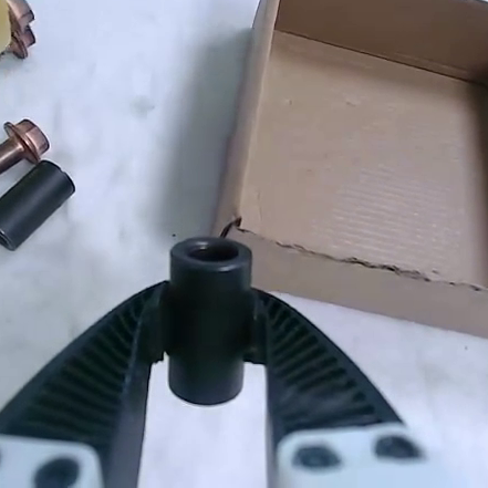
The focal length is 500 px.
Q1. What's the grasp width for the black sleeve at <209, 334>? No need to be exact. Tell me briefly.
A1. In reality, the black sleeve at <209, 334> is 24 millimeters wide.

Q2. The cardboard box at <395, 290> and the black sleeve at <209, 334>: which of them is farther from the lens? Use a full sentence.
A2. Between the cardboard box at <395, 290> and the black sleeve at <209, 334>, the object deeper in the scene is the cardboard box.

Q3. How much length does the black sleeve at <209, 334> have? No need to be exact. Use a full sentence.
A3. The object referred to as the black sleeve at <209, 334> is roughly 43 millimeters long.

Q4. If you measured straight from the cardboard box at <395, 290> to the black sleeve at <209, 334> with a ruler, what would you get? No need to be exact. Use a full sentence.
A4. Measured in 3D, the distance from the cardboard box at <395, 290> to the black sleeve at <209, 334> is 94 millimeters.

